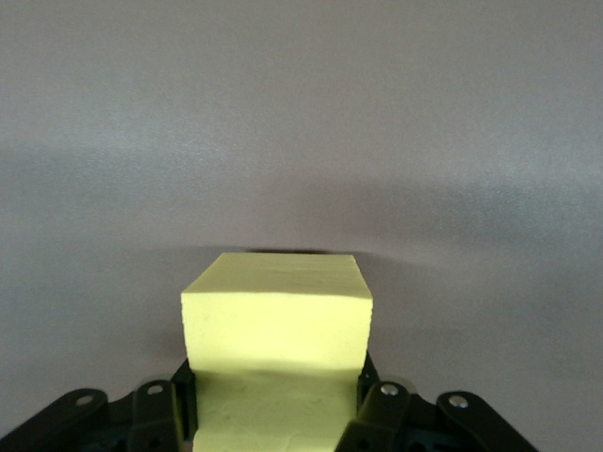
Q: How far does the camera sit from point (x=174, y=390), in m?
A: Approx. 0.113m
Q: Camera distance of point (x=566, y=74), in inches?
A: Approx. 7.1in
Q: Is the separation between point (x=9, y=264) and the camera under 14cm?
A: No
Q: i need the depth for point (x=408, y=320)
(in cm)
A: Approx. 20.0cm
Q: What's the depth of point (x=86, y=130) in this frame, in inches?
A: Approx. 7.5in
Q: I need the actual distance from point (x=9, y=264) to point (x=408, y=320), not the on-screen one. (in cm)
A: Approx. 22.4cm
